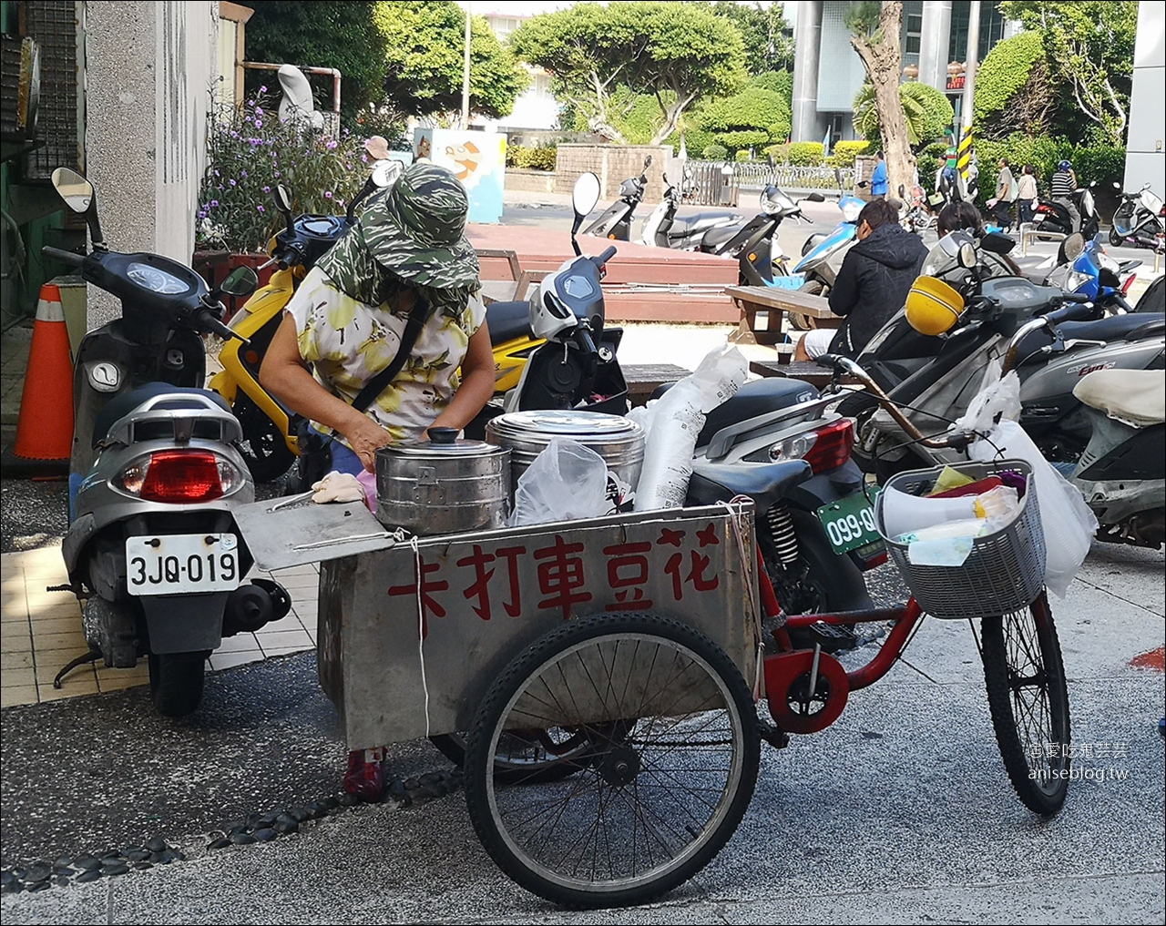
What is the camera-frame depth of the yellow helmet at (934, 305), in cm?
625.0
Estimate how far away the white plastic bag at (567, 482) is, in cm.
304.1
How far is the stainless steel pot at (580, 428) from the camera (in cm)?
325.8
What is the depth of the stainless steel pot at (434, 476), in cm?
284.4
